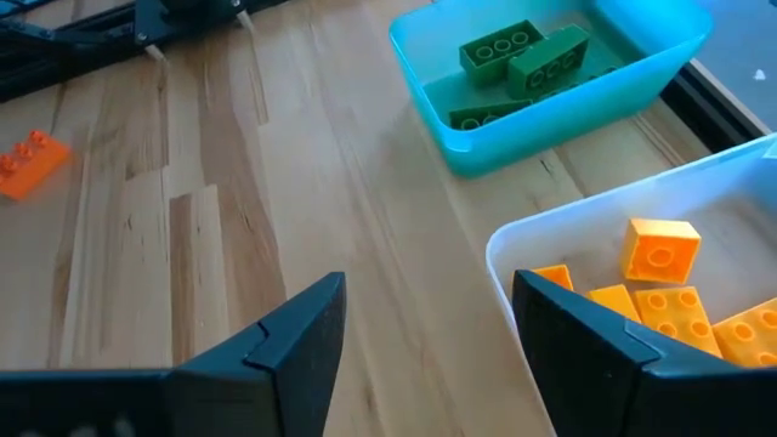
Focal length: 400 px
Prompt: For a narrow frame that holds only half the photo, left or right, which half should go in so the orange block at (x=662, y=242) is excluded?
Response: Left

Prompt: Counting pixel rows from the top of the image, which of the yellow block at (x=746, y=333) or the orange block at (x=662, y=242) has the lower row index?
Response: The orange block

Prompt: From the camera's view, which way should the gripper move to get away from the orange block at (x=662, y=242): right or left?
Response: Left

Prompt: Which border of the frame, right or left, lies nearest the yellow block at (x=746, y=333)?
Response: Right

